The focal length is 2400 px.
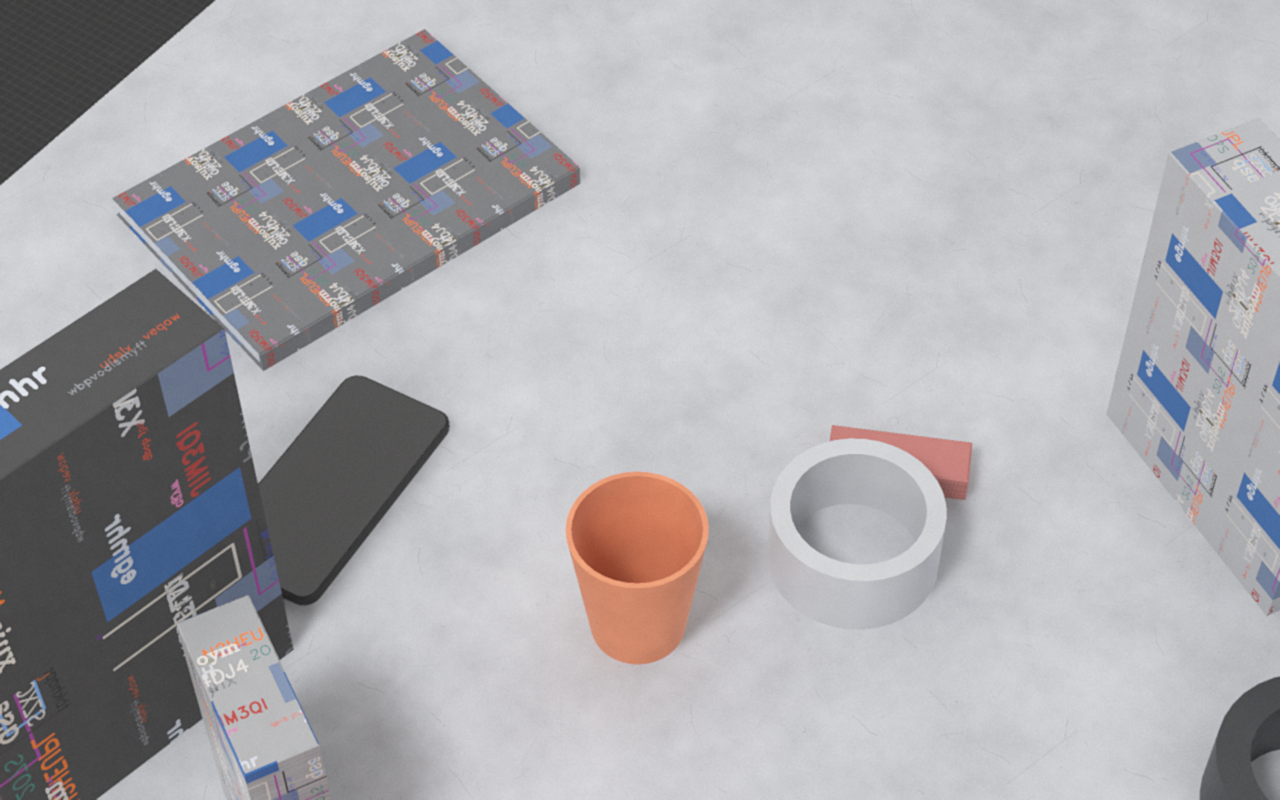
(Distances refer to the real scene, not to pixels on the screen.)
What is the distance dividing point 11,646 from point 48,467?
0.109 metres

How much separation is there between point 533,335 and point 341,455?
14.7 centimetres

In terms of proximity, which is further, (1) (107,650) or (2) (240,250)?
(2) (240,250)

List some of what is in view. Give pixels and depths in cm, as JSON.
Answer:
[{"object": "phone", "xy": [343, 480], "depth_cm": 139.5}, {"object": "box", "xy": [250, 708], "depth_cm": 111.9}]

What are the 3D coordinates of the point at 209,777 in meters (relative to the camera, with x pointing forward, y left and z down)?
(1.282, 0.230, 0.202)

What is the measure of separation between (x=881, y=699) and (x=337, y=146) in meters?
0.523

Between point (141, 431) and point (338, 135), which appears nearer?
point (141, 431)

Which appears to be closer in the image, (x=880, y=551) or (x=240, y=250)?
(x=880, y=551)

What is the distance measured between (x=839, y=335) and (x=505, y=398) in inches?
8.23

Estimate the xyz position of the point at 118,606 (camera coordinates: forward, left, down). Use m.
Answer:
(1.185, 0.257, 0.102)

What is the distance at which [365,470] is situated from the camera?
1400 millimetres

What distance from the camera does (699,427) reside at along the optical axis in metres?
1.429

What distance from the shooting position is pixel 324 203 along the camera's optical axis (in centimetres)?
152.2

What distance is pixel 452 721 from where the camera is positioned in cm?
130.3

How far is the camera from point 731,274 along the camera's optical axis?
150.5 cm

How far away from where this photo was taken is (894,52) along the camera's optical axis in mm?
1630

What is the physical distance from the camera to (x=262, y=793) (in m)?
1.115

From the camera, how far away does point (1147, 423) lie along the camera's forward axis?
1.389 m
